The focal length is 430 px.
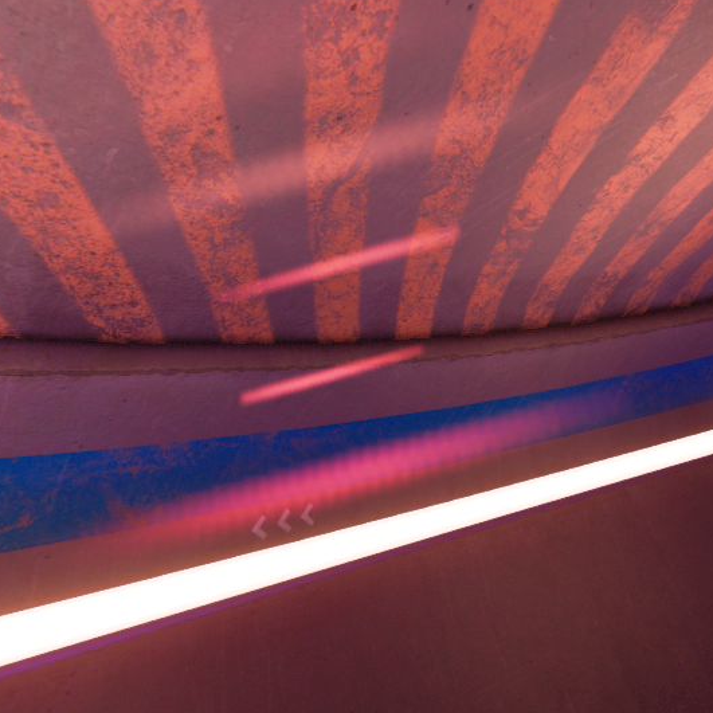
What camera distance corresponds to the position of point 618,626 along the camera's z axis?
11296 millimetres

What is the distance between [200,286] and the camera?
612cm

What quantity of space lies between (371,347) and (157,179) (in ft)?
16.8

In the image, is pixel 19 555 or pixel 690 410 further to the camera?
pixel 690 410

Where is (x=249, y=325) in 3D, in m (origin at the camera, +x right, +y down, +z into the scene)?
(-1.82, -0.54, 7.10)

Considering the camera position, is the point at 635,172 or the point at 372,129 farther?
the point at 635,172

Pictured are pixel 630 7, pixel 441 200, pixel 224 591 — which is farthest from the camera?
pixel 224 591

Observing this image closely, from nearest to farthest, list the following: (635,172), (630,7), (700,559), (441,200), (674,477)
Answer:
1. (630,7)
2. (441,200)
3. (635,172)
4. (700,559)
5. (674,477)

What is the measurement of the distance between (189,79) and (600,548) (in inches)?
544

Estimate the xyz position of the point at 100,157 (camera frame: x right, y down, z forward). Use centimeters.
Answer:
(-260, -202, 408)

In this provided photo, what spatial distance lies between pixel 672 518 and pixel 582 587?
3.80 m

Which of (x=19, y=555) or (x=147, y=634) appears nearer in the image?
(x=19, y=555)

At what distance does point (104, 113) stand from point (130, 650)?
7.99 meters

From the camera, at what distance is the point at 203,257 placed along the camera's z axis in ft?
18.7

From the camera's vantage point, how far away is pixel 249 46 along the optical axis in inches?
141

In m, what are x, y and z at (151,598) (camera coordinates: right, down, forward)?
(-3.76, 4.37, 7.95)

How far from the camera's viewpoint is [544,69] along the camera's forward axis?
4641 mm

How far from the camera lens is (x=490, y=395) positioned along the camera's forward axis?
11.0 m

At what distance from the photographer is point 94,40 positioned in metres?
3.23

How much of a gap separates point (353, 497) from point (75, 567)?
5302 millimetres

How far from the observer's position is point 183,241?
210 inches

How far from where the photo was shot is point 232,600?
846 cm

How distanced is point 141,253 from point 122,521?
480 cm
